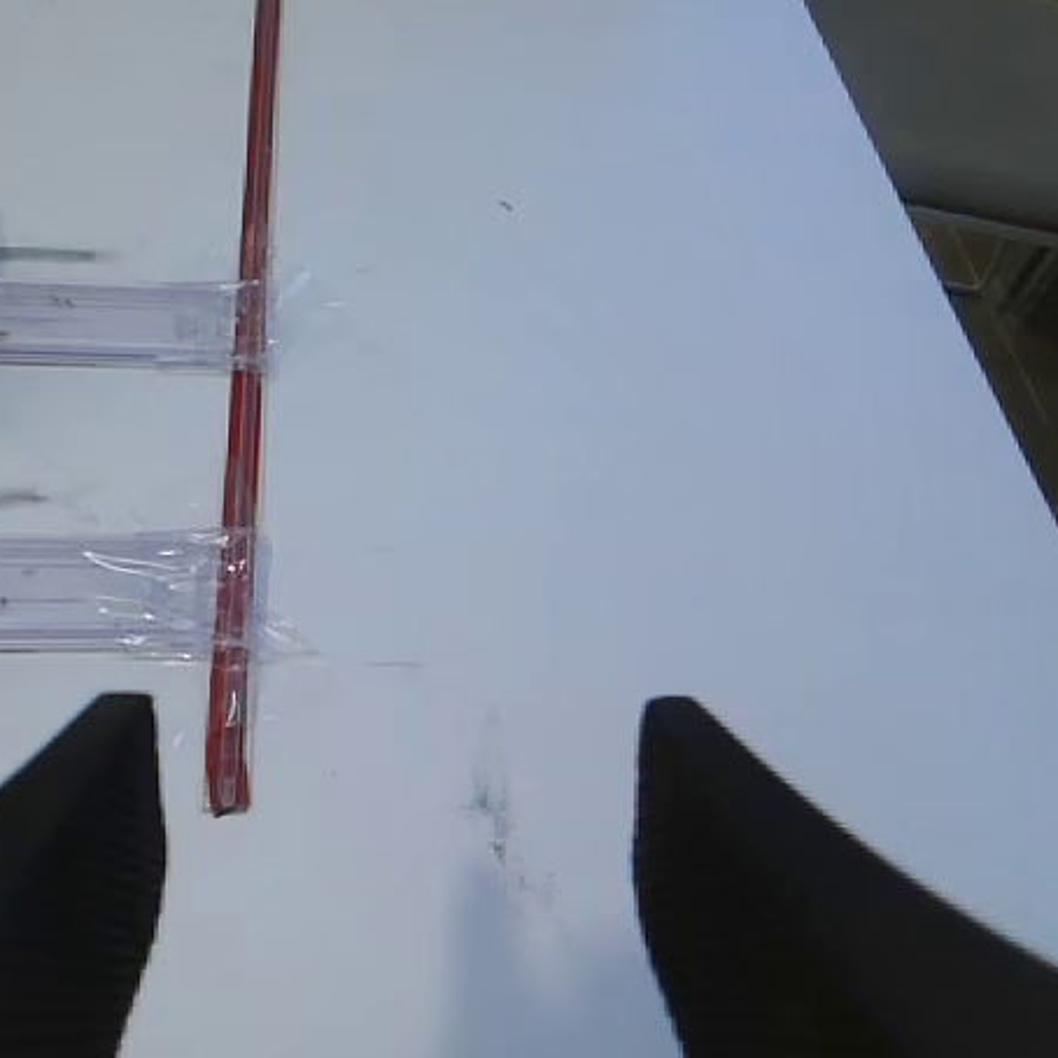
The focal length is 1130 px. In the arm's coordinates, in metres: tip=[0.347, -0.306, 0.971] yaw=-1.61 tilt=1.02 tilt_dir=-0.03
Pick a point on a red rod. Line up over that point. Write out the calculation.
Red rod: pixel (250, 390)
Spot straight below the gripper: (392, 1029)
Offset right in the picture ≈ -0.047 m
Offset up in the picture ≈ 0.183 m
Picture right, in the arm's axes = (cos(yaw), sin(yaw)) = (cos(-1.61), sin(-1.61)) = (-0.039, -0.999)
Picture up, in the arm's axes = (-sin(yaw), cos(yaw)) = (0.999, -0.039)
Move = offset right × picture right + offset up × picture up = -0.047 × (-0.039, -0.999) + 0.183 × (0.999, -0.039) = (0.185, 0.040) m
New position = tip + move = (0.347, -0.306) + (0.185, 0.040) = (0.532, -0.266) m
Length of the move = √(0.185² + 0.040²) = 0.189 m
Already lined up (within 0.02 m)? 0.189 ≥ 0.02, so no
